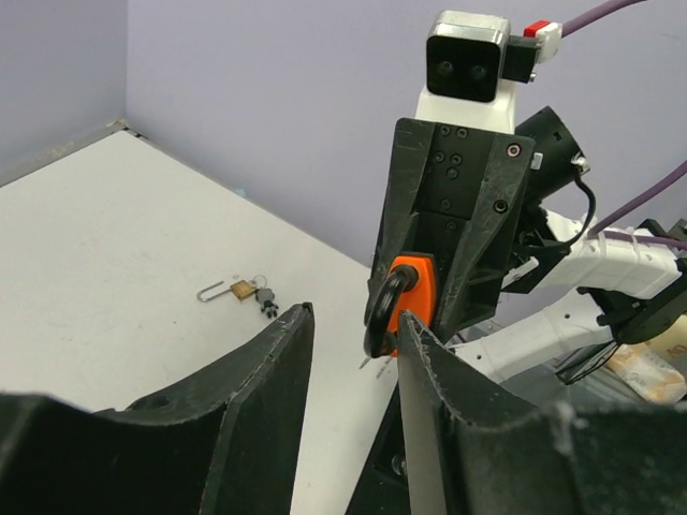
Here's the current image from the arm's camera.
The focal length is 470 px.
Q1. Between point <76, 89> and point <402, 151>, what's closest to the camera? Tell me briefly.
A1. Between point <76, 89> and point <402, 151>, the one closer to the camera is point <402, 151>.

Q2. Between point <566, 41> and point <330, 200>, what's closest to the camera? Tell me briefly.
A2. Between point <566, 41> and point <330, 200>, the one closer to the camera is point <566, 41>.

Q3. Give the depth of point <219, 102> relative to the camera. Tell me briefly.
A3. Seen from the camera, point <219, 102> lies at a depth of 0.887 meters.

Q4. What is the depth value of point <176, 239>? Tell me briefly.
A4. Point <176, 239> has a depth from the camera of 0.804 meters.

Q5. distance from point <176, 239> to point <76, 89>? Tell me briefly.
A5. A straight line from point <176, 239> to point <76, 89> would be 0.330 meters long.

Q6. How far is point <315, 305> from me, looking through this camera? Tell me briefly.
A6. Point <315, 305> appears at a camera distance of 0.801 meters.

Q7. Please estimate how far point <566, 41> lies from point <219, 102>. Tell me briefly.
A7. In the real scene, point <566, 41> and point <219, 102> are separated by 0.601 meters, point to point.

